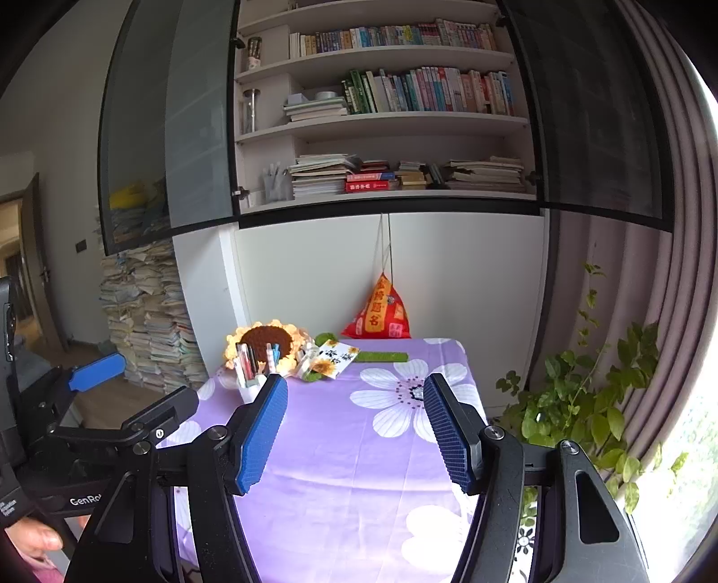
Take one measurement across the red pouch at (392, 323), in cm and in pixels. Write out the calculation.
Physical size ≈ 15.8 cm
Endpoints: (365, 305), (410, 336)
Size in the image = sqrt((410 - 365)^2 + (336 - 305)^2) = 55 px
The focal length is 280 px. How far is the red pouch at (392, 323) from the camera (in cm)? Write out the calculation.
Depth = focal length * physical size / size in the image = 280 * 15.8 / 55 = 80.4 cm
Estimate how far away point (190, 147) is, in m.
0.730
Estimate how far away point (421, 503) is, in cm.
28.0
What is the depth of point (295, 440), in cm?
40.6
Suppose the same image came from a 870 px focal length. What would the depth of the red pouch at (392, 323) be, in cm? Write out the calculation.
Depth = focal length * physical size / size in the image = 870 * 15.8 / 55 = 249.9 cm
